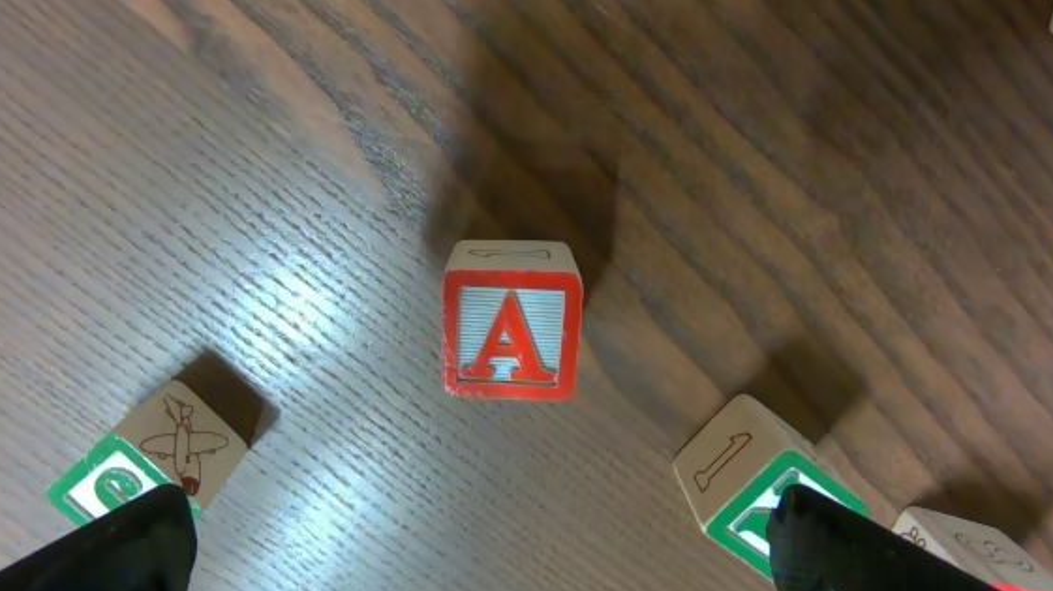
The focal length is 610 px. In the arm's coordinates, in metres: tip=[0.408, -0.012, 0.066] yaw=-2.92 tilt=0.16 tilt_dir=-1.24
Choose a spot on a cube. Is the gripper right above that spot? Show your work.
Cube: pixel (961, 541)
Spot straight below the gripper: (475, 397)
Offset right in the image ≈ 0.132 m
Offset up in the image ≈ -0.046 m
Image right, in the arm's axes = (cos(yaw), sin(yaw)) = (cos(-2.92), sin(-2.92)) = (-0.976, -0.220)
Image up, in the arm's axes = (-sin(yaw), cos(yaw)) = (0.220, -0.976)
Move = offset right × image right + offset up × image up = 0.132 × (-0.976, -0.220) + (-0.046) × (0.220, -0.976) = (-0.139, 0.016) m
Target = tip + move = (0.408, -0.012) + (-0.139, 0.016) = (0.269, 0.004) m
Length of the move = √((-0.139)² + 0.016²) = 0.140 m
Lined up (within 0.02 m)? 0.140 ≥ 0.02, so no
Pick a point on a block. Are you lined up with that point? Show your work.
Block: pixel (511, 280)
Spot straight below the gripper: (475, 397)
Offset right in the image ≈ 0.007 m
Offset up in the image ≈ 0.028 m
Image right, in the arm's axes = (cos(yaw), sin(yaw)) = (cos(-2.92), sin(-2.92)) = (-0.976, -0.220)
Image up, in the arm's axes = (-sin(yaw), cos(yaw)) = (0.220, -0.976)
Move = offset right × image right + offset up × image up = 0.007 × (-0.976, -0.220) + 0.028 × (0.220, -0.976) = (-0.001, -0.029) m
Target = tip + move = (0.408, -0.012) + (-0.001, -0.029) = (0.407, -0.041) m
Length of the move = √((-0.001)² + (-0.029)²) = 0.029 m
Lined up (within 0.02 m)? 0.029 ≥ 0.02, so no
